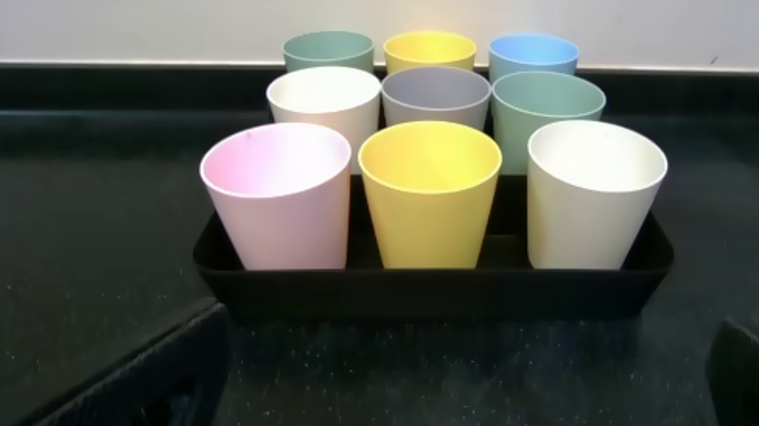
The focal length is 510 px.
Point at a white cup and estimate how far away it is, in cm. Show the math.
Location: (598, 168)
Endpoints: (597, 122), (597, 268)
Apparent span = 268 - 122 = 146 px
Real span ≈ 8.3 cm
Distance = focal length · real span / apparent span = 510 · 8.3 / 146 = 29.0 cm
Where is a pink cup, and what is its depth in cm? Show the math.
Location: (276, 168)
Endpoints: (276, 125), (276, 268)
Apparent span = 268 - 125 = 143 px
Real span ≈ 7.8 cm
Distance = focal length · real span / apparent span = 510 · 7.8 / 143 = 27.8 cm
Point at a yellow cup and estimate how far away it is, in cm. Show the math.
Location: (431, 160)
Endpoints: (430, 122), (430, 266)
Apparent span = 266 - 122 = 144 px
Real span ≈ 8.2 cm
Distance = focal length · real span / apparent span = 510 · 8.2 / 144 = 29.0 cm
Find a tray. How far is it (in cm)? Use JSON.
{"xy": [501, 291], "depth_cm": 26.5}
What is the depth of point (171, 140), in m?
0.44
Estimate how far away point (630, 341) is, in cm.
27.5
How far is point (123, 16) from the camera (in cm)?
44.8
